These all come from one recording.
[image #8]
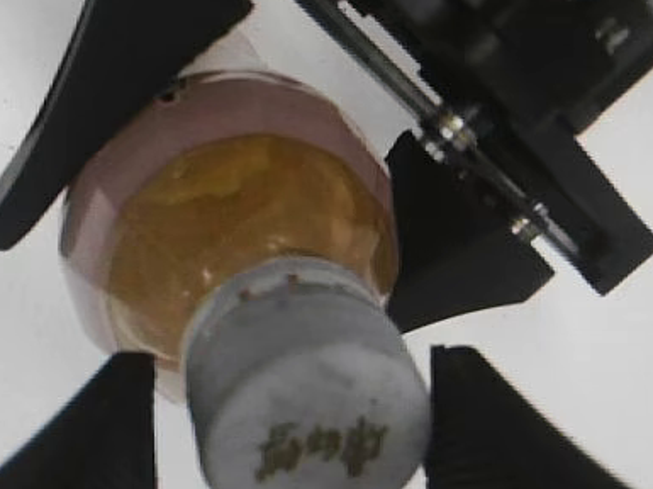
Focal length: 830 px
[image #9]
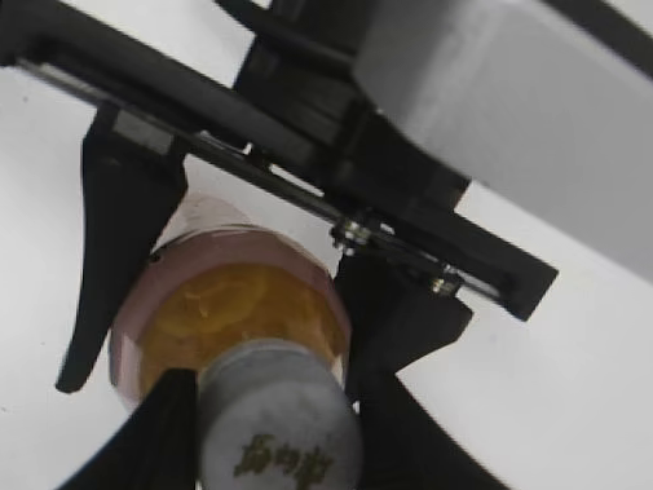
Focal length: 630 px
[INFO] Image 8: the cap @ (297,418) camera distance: 10.0 cm
